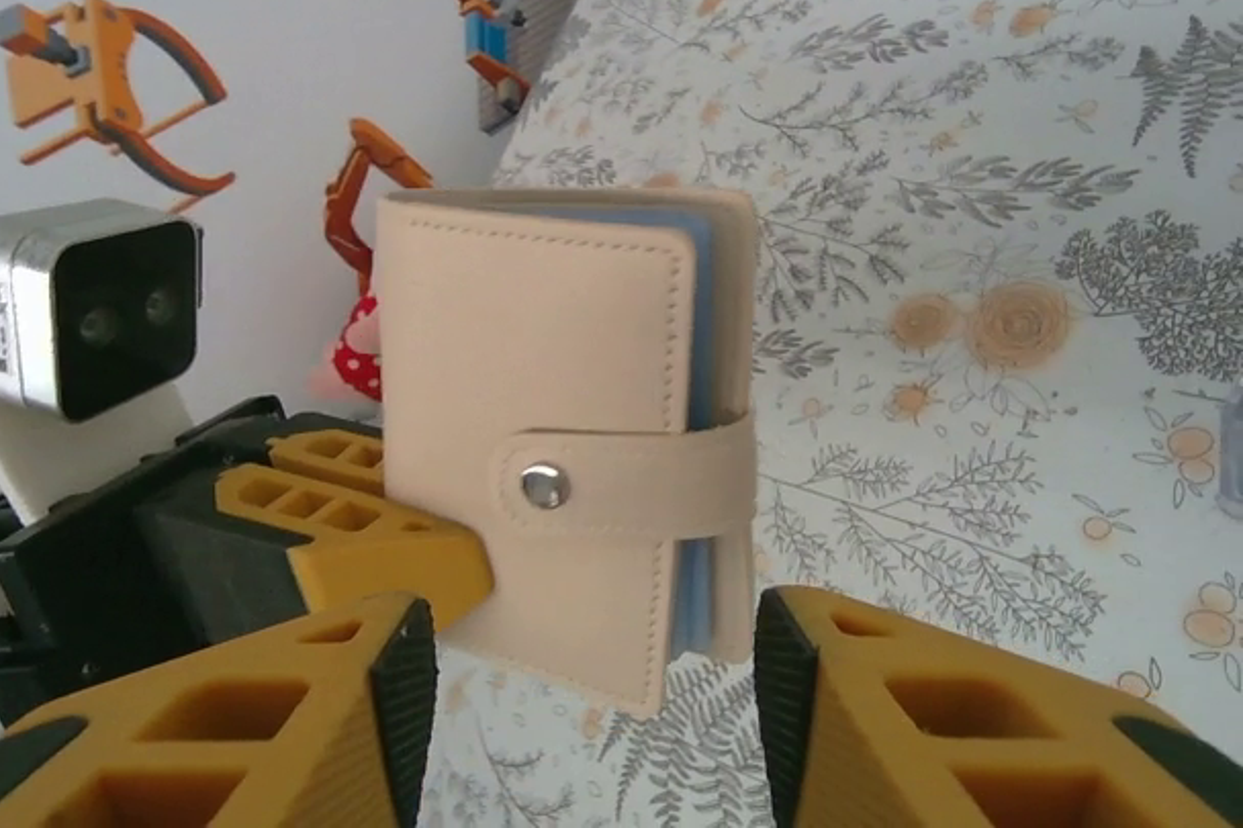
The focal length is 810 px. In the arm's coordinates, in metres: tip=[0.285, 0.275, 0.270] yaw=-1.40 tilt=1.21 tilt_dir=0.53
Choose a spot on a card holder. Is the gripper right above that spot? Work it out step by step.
Card holder: at (548, 461)
Where the gripper would land: (1170, 791)
Error right in the image ~ -0.037 m
Error up in the image ~ 0.044 m
Image right, in the arm's axes = (cos(yaw), sin(yaw)) = (cos(-1.40), sin(-1.40)) = (0.170, -0.985)
Image up, in the arm's axes = (-sin(yaw), cos(yaw)) = (0.985, 0.170)
Move = error right * image right + error up * image up = -0.037 * (0.170, -0.985) + 0.044 * (0.985, 0.170) = (0.037, 0.044) m
Goal = tip + move = (0.285, 0.275) + (0.037, 0.044) = (0.322, 0.319) m
Distance to move = sqrt(0.037**2 + 0.044**2) = 0.057 m
Lined up (within 0.02 m)? 0.057 >= 0.02, so no
